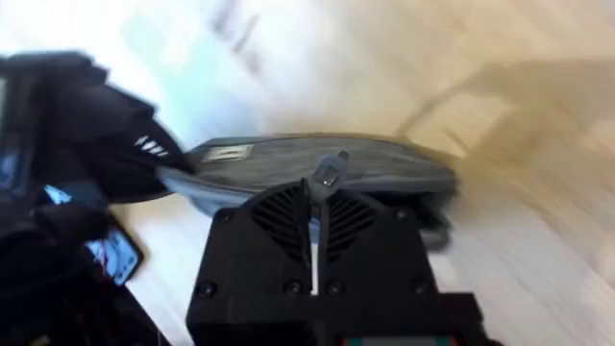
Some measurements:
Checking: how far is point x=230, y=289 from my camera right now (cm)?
~11.4cm
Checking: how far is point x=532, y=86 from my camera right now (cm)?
~26.3cm
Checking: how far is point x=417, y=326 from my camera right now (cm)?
~9.6cm
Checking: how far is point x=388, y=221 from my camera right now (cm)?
~14.1cm
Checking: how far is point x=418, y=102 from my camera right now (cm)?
~29.7cm
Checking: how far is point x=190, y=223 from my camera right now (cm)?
~42.7cm
